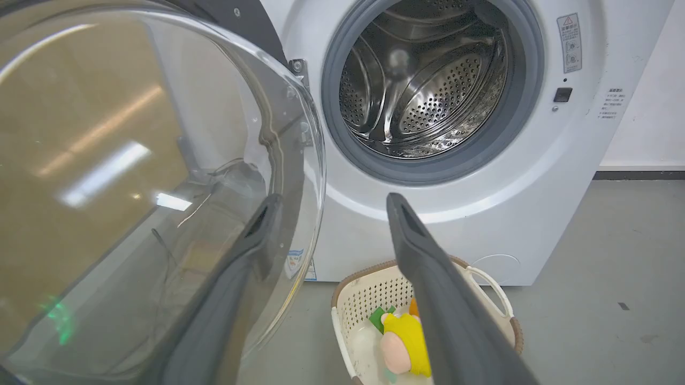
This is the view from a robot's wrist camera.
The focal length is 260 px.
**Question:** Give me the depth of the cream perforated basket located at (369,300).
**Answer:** 57.8 centimetres

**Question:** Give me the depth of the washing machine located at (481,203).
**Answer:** 50.7 centimetres

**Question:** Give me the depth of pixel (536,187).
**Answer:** 46.6 centimetres

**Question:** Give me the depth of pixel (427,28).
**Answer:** 67.1 centimetres

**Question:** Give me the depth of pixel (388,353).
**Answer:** 49.1 centimetres

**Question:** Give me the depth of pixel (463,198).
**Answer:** 51.2 centimetres

